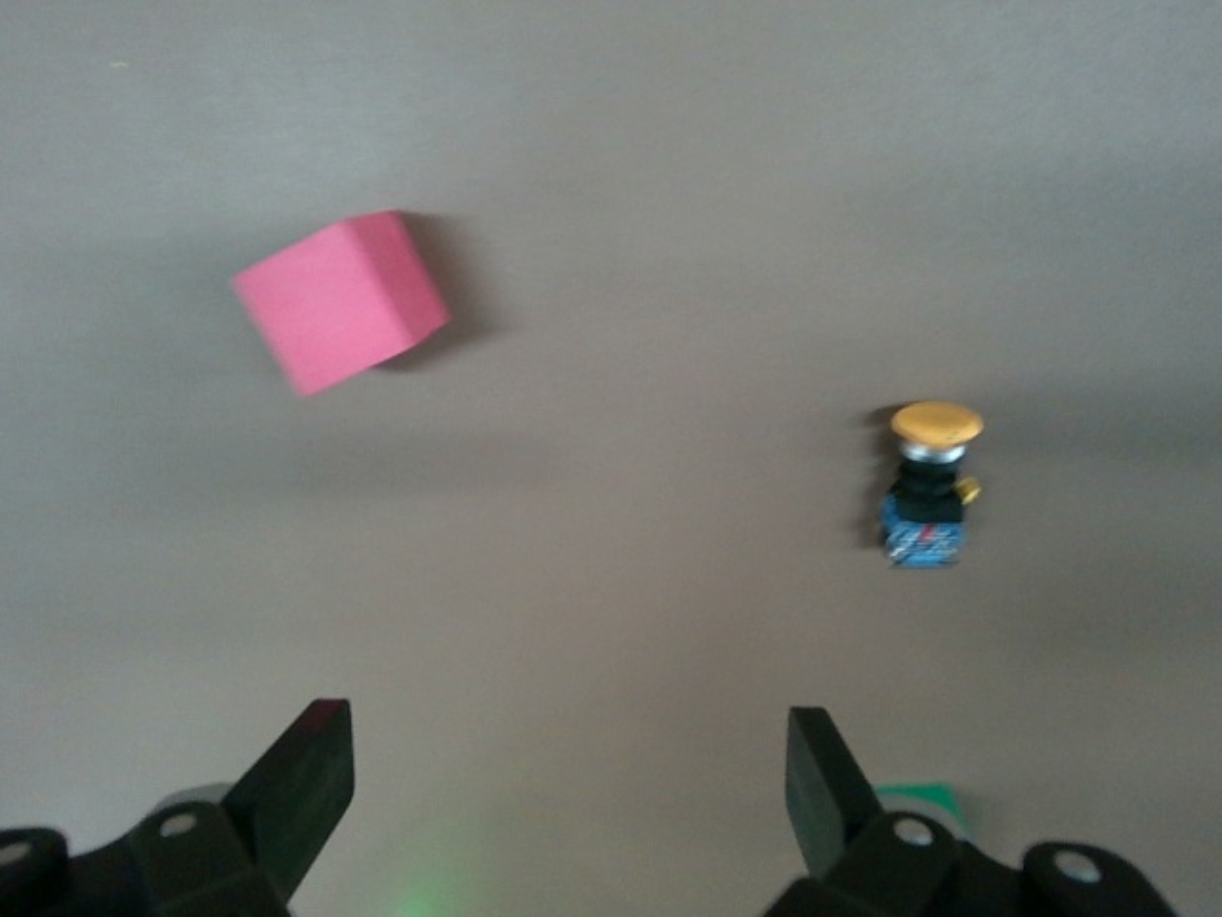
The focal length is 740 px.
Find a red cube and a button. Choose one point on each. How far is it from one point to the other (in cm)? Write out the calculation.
Red cube: pixel (342, 302), depth ≈ 31.6 cm
Button: pixel (928, 486), depth ≈ 35.9 cm
Difference in the image plane ≈ 28.1 cm
Depth difference = 35.9 - 31.6 = 4.3 cm
Distance = √(difference in the image plane² + depth difference²) = √(28.1² + 4.3²) = 28.4 cm
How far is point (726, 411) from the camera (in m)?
0.38
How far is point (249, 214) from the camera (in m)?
0.36
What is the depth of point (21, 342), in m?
0.40
